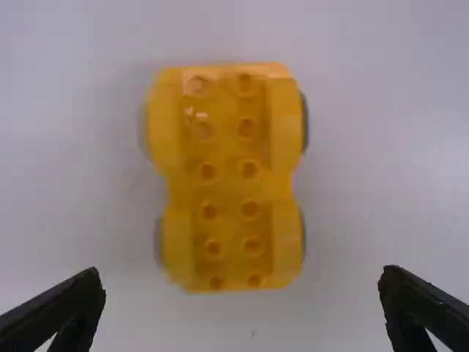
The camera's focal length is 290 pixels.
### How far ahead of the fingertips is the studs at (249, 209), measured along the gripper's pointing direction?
~0.029 meters

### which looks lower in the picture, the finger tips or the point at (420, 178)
The finger tips

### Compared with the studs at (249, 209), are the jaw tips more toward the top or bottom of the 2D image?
Bottom

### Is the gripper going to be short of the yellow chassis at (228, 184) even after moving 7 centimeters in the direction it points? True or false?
False

